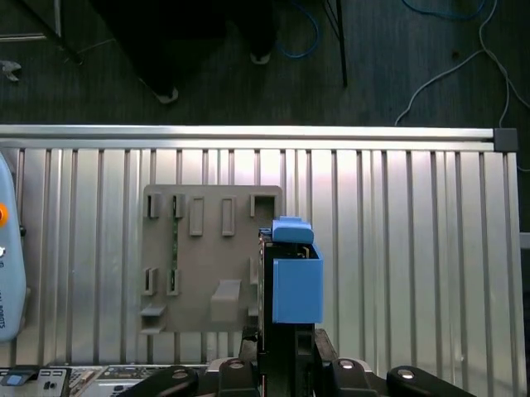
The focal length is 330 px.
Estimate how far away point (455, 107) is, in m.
1.370
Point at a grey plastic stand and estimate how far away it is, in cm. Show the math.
Position in the image: (199, 241)
Endpoints: (211, 331), (213, 186)
Span in pixels = sqrt((213 - 211)^2 + (331 - 186)^2) = 145 px
Actual span ≈ 21.3 cm
Distance = focal length * actual span / span in pixels = 330 * 21.3 / 145 = 48.5 cm
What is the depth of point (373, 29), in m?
1.373
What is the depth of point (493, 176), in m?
0.515
